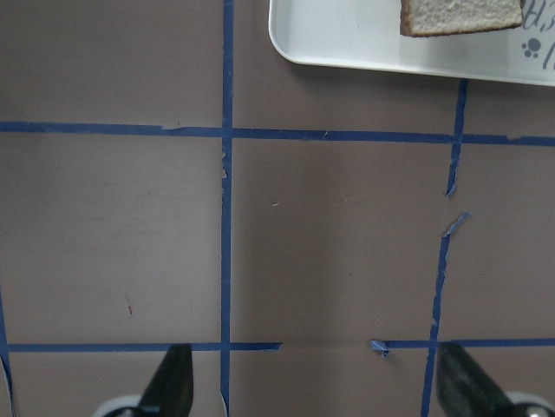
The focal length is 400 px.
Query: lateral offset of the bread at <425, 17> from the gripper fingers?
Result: Right: 0.120 metres.
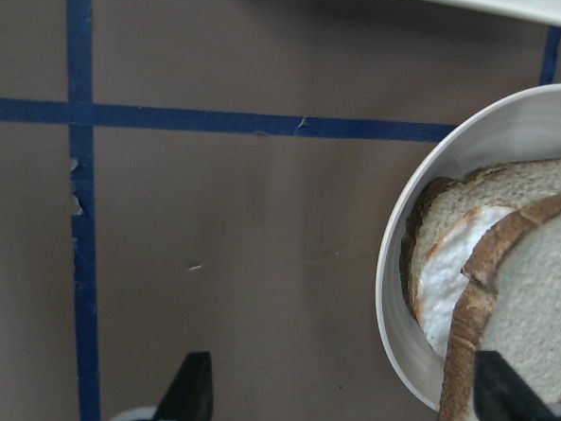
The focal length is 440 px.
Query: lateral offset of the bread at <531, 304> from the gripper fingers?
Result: Right: 0.088 metres.
